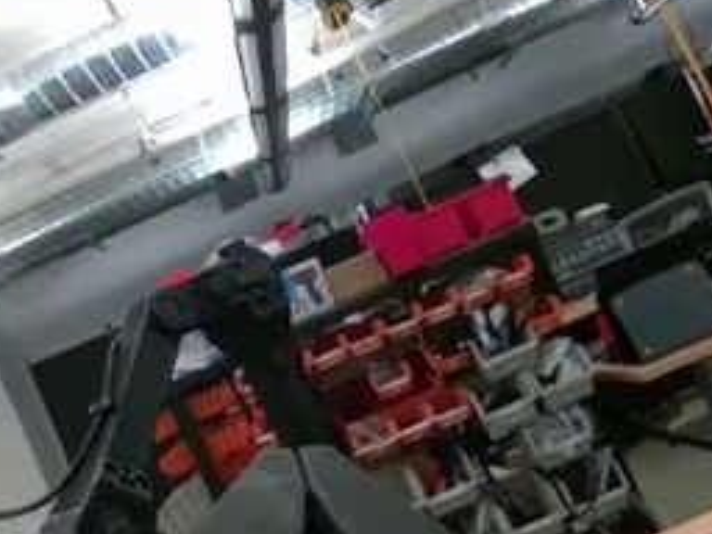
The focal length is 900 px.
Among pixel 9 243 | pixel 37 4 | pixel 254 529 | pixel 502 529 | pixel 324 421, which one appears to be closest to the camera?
pixel 254 529

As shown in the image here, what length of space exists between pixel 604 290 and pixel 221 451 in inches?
46.94

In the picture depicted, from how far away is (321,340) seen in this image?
8.445 feet

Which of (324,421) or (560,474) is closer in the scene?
(324,421)

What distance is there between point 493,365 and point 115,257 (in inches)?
122.31

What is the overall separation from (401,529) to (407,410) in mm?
2474

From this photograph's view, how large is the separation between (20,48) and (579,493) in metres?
2.924

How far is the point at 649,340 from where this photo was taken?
94.98 inches

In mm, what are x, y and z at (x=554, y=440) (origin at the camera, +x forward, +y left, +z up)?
(2399, -501, -451)

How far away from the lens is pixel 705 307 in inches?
95.31

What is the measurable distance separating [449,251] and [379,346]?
318 mm

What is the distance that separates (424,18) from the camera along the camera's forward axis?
4878mm

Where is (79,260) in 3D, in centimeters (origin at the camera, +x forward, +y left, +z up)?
(496.0, 157.7, 4.4)

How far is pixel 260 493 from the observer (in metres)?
0.088

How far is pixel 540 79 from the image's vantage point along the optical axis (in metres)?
5.284

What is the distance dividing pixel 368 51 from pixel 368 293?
2.638 m

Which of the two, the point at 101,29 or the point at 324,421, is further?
the point at 101,29

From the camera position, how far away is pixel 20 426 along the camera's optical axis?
471.6 centimetres

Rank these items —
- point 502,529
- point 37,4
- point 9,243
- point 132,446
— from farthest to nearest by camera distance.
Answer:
1. point 9,243
2. point 37,4
3. point 502,529
4. point 132,446

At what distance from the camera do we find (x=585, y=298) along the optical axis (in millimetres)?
2602

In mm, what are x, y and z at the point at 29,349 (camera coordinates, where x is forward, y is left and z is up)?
(4817, 1834, -456)

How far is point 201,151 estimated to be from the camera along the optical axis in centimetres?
487.0
